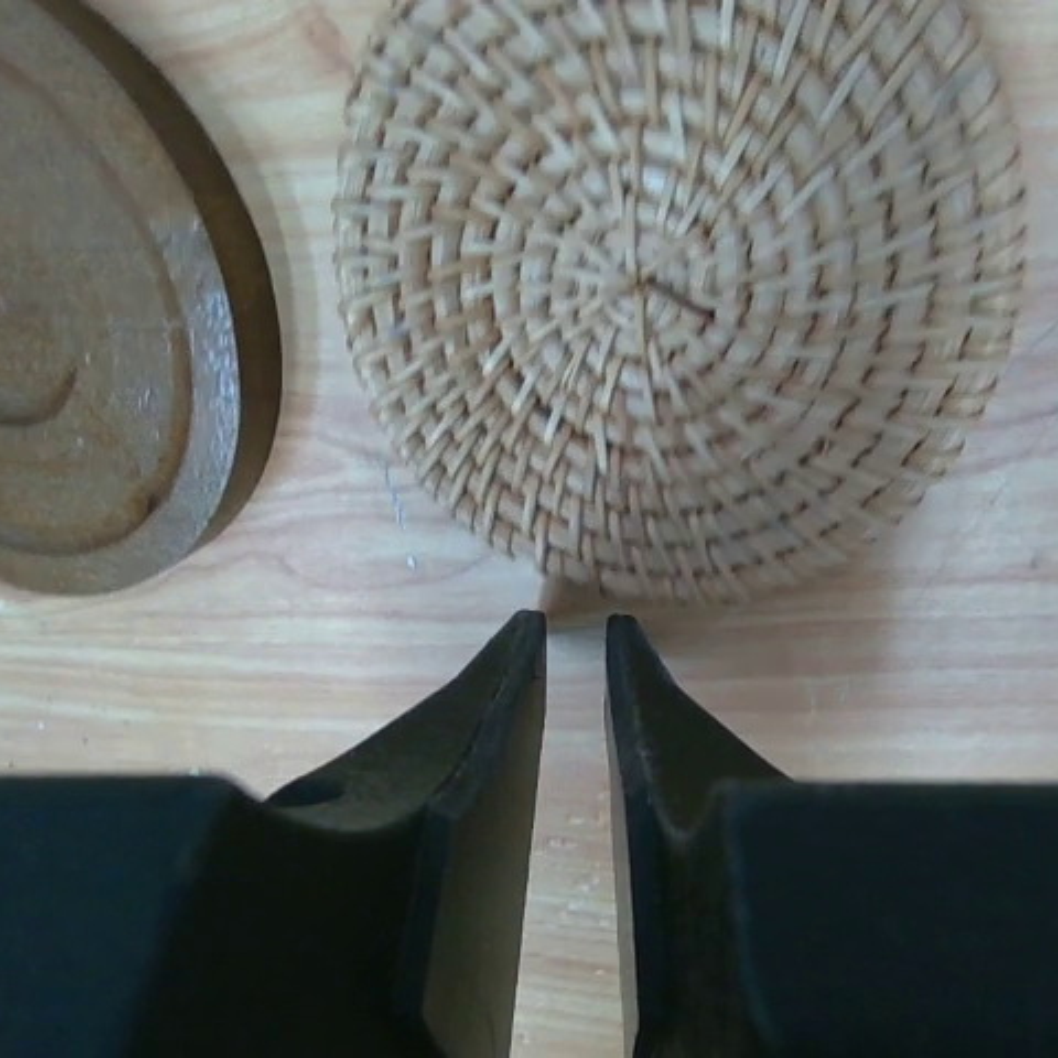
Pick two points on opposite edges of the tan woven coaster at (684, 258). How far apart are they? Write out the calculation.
Actual size ~ 9.8 cm
Edge pixels: (344, 300), (1015, 300)
Apparent size = 1015 - 344 = 671 px
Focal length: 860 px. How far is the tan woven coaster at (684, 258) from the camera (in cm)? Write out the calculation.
Depth = focal length * actual size / apparent size = 860 * 9.8 / 671 = 12.6 cm
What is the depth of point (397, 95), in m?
0.12
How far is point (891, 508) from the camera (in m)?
0.13
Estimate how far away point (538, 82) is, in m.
0.12
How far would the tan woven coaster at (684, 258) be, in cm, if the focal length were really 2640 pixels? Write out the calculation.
Depth = focal length * actual size / apparent size = 2640 * 9.8 / 671 = 38.6 cm
